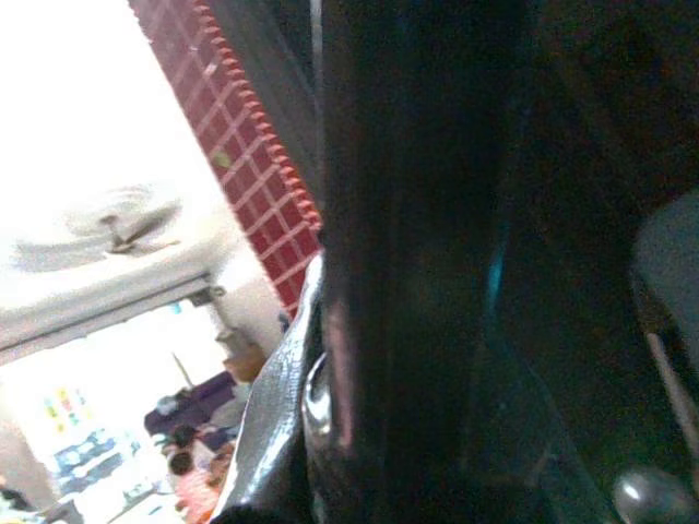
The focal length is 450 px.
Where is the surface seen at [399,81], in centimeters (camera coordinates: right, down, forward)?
(0.6, -2.0, 5.1)

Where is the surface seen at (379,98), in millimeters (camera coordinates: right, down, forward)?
(3, -19, 52)

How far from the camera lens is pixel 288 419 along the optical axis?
0.06m

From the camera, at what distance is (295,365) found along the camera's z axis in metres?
0.07

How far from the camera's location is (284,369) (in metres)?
0.07

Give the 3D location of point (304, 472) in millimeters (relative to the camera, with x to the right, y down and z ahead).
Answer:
(-6, 28, 58)

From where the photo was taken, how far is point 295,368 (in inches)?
2.59

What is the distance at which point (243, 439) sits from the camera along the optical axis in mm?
63

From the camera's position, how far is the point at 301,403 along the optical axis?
60 millimetres

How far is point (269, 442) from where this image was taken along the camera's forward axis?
0.195 feet

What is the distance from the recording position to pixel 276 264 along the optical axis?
715 millimetres

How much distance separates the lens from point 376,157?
55 mm
